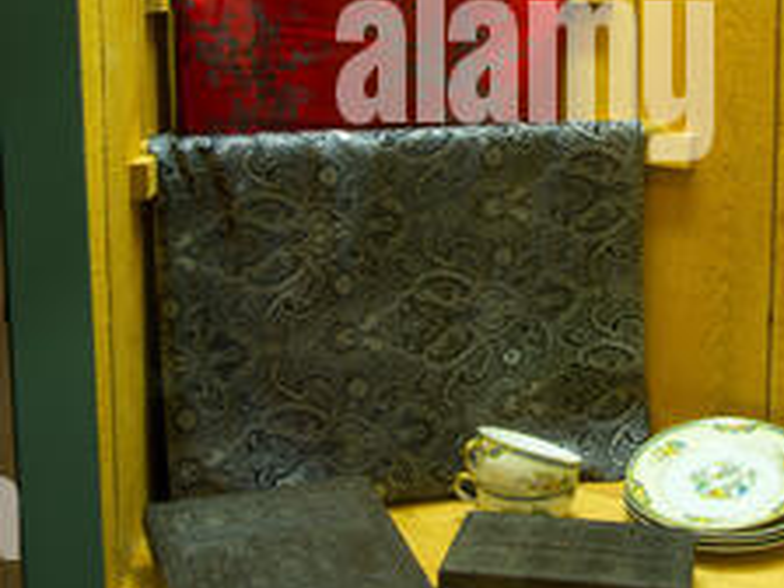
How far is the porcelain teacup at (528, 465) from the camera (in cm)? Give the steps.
Endpoints: (462, 457), (579, 480)
Actual size ≈ 12.8 cm
Size in the image = sqrt((579 - 462)^2 + (480 - 457)^2) = 119 px
Focal length ≈ 1320 px
Distance = focal length * actual size / size in the image = 1320 * 12.8 / 119 = 142.0 cm
